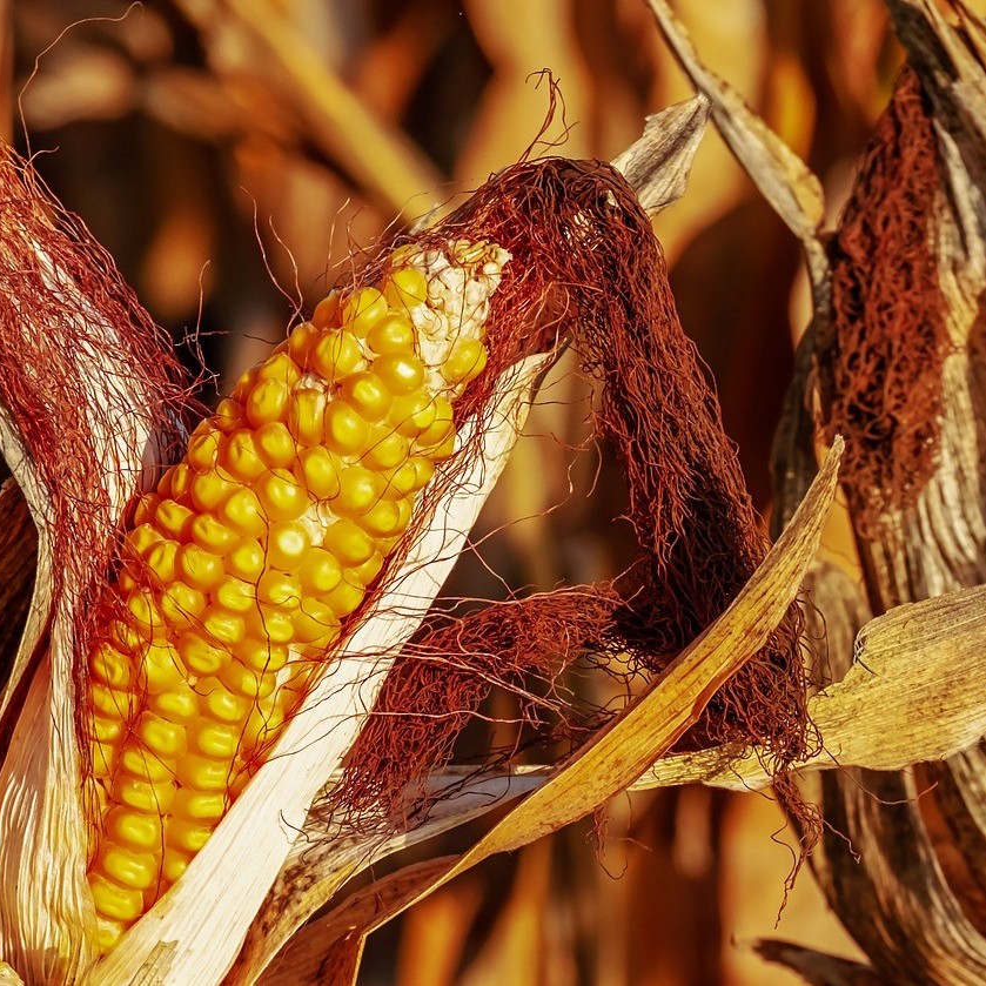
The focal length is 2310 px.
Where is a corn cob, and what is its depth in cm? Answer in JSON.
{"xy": [267, 561], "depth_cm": 43.9}
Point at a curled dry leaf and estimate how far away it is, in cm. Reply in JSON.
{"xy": [931, 676], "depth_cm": 48.3}
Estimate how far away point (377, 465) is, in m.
0.441
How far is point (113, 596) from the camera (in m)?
0.445
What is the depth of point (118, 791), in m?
0.448
